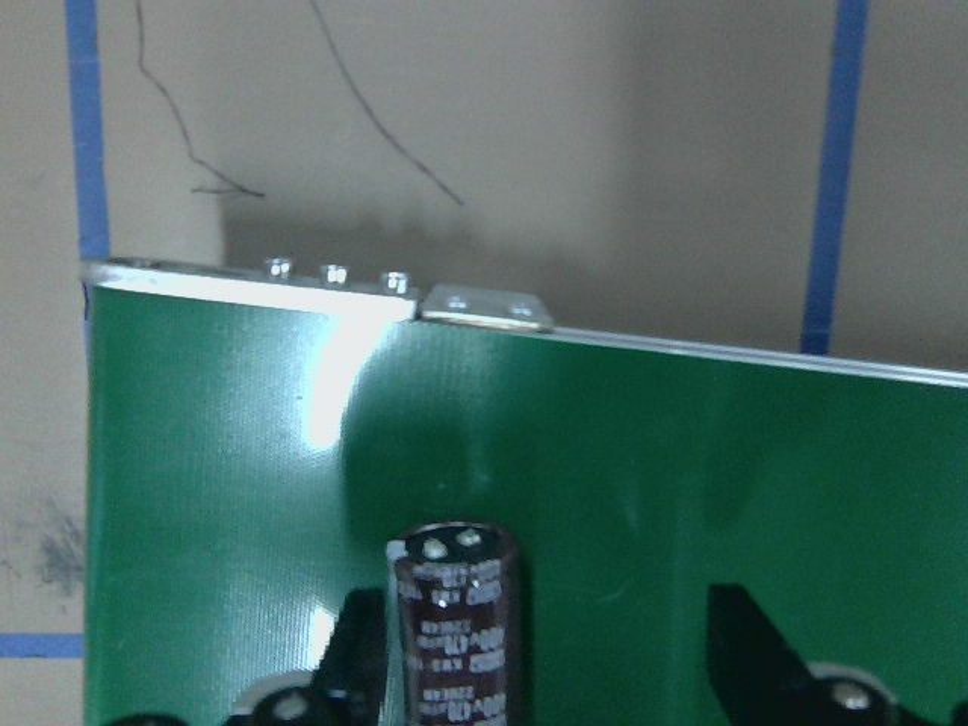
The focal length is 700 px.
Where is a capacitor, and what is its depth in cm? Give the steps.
Position in the image: (456, 567)
Endpoints: (400, 625), (519, 622)
Apparent size = √((519 − 400)² + (625 − 622)²) = 119 px
Physical size ≈ 2.9 cm
Depth = focal length × physical size / apparent size = 700 × 2.9 / 119 = 17.1 cm
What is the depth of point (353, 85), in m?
0.224
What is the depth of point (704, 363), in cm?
17.3
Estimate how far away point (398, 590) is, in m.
0.164
